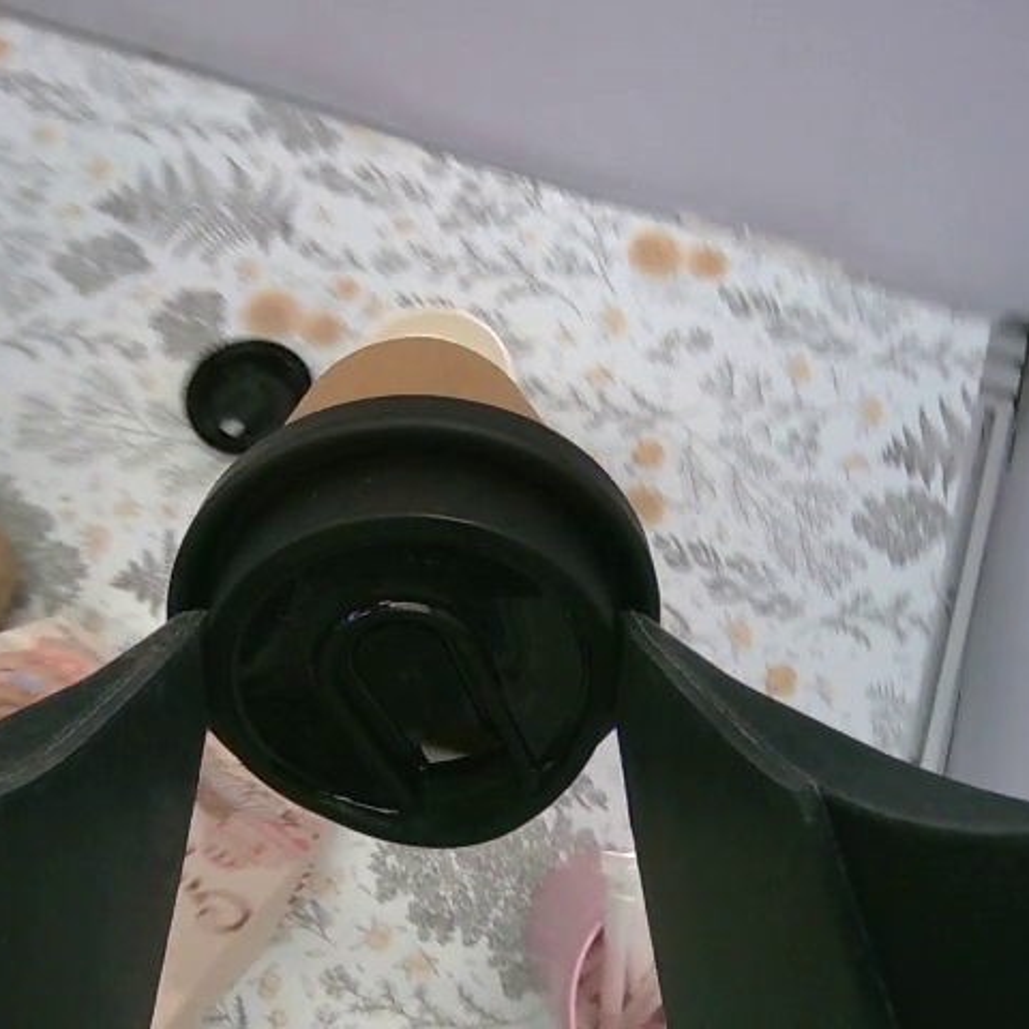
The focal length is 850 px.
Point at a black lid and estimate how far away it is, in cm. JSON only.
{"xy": [410, 569], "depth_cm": 13.3}
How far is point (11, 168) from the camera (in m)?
0.66
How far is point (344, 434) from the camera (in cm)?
13.3
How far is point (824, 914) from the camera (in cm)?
7.1
